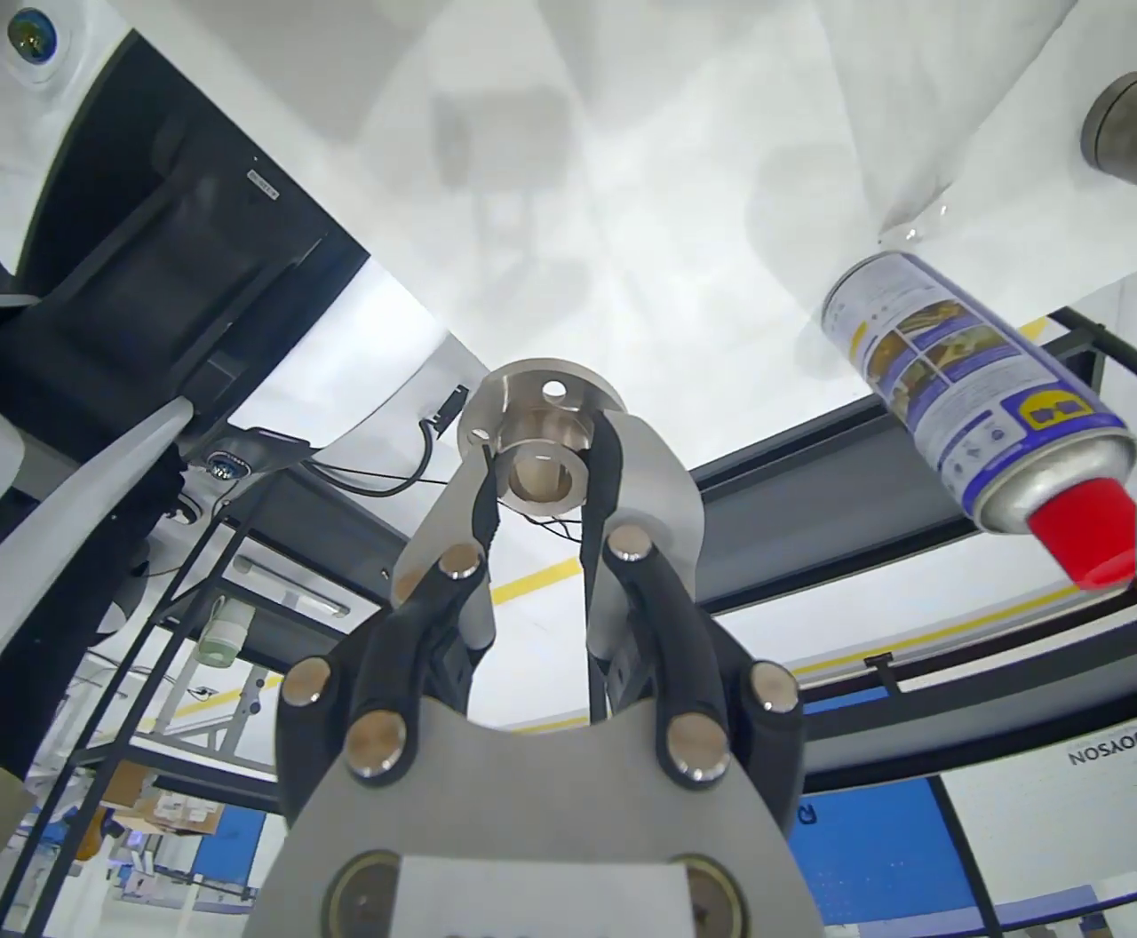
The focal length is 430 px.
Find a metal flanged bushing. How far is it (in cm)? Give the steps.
Pixel: (535, 409)
Edges: (469, 402), (579, 452)
Apparent size = sqrt((579 - 469)^2 + (452 - 402)^2) = 121 px
True size ≈ 3.5 cm
Distance from the camera = focal length * true size / apparent size = 430 * 3.5 / 121 = 12.4 cm
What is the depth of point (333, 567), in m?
1.470
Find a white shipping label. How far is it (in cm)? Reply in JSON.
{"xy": [444, 897], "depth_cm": 4.3}
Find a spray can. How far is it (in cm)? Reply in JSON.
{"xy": [977, 366], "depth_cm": 16.9}
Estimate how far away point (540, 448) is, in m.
0.119
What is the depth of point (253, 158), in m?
0.479
